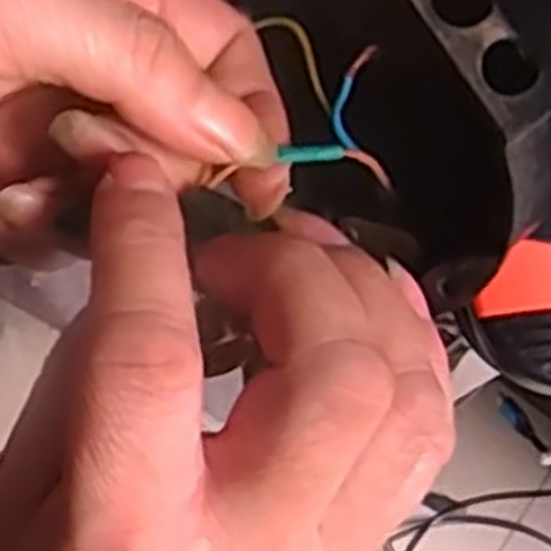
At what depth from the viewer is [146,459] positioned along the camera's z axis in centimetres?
19.8

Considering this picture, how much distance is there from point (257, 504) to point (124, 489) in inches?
1.03

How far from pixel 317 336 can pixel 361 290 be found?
0.101 ft

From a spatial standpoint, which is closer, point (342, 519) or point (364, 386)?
point (364, 386)

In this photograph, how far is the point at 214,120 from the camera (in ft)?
0.746

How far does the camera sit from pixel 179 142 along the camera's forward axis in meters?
0.226

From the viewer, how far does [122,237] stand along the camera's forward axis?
0.673ft

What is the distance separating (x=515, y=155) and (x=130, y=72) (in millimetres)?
83

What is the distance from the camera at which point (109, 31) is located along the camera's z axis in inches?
8.25

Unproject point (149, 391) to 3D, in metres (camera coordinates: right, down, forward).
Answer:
(-0.024, 0.022, 0.195)

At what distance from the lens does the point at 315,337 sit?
0.196 meters

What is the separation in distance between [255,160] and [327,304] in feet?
0.155

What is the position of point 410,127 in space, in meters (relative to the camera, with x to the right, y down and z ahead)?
(0.034, -0.037, 0.268)

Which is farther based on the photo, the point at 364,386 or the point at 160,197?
the point at 160,197

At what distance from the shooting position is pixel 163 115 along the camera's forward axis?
221 mm

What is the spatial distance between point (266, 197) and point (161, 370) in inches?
2.37

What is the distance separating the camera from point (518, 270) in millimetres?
275

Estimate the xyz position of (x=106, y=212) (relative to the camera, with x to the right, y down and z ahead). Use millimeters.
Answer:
(-34, -13, 210)

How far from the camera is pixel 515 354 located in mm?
275

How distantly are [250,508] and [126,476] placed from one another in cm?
2.6
